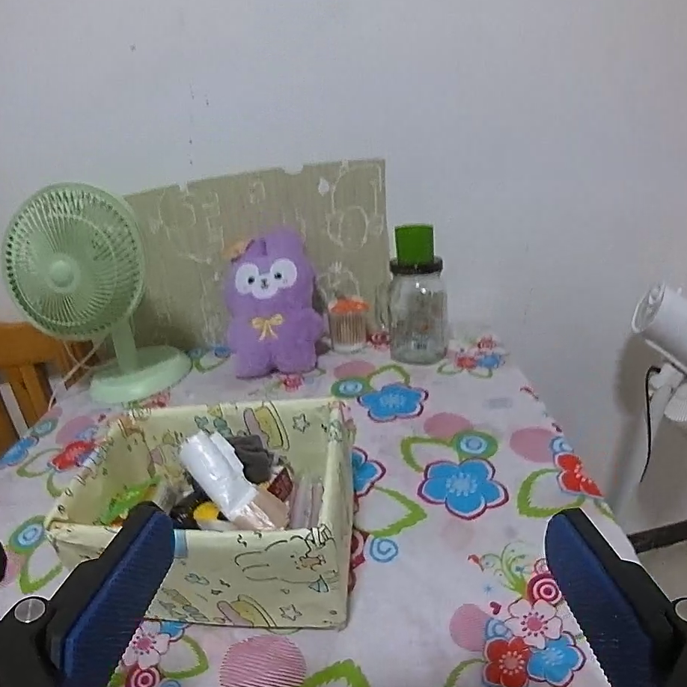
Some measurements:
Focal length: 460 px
In a horizontally flipped copy of this photo, which side would the green desk fan at (x=72, y=259) be on compared with the purple plush toy at (x=277, y=326), right or left?
right
From the camera's view, is the claim 'the green desk fan at (x=72, y=259) is not left of the purple plush toy at (x=277, y=326)' mistaken?
yes
